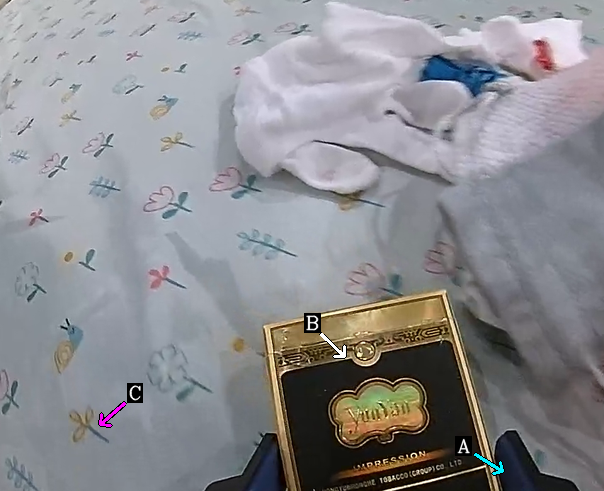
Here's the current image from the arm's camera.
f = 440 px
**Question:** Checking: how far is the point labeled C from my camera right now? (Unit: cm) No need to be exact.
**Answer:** ~14cm.

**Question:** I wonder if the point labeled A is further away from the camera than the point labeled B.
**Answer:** No.

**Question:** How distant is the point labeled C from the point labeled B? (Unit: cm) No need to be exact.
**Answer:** ~10cm.

